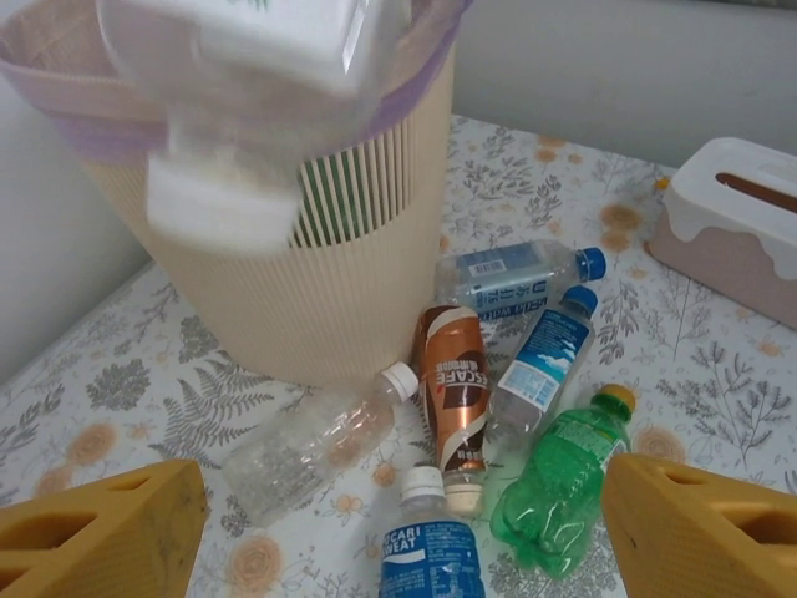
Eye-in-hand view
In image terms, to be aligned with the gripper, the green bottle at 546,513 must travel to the left.
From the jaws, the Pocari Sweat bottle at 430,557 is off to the right as seen in the photo.
